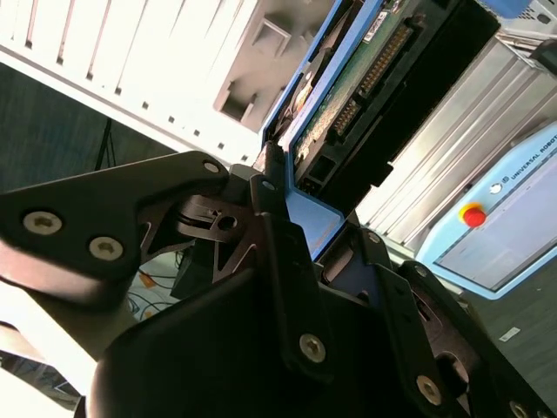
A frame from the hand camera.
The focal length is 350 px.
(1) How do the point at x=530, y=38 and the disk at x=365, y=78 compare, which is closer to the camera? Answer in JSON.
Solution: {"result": "disk at x=365, y=78"}
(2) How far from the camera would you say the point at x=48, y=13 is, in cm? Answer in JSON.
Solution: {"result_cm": 42.7}
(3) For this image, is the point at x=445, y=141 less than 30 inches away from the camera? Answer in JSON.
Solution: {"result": true}
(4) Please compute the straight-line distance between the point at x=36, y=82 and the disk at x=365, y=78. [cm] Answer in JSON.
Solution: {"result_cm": 151.2}
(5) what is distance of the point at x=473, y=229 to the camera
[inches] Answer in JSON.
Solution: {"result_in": 21.4}
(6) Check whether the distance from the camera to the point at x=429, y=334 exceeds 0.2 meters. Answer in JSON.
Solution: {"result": false}
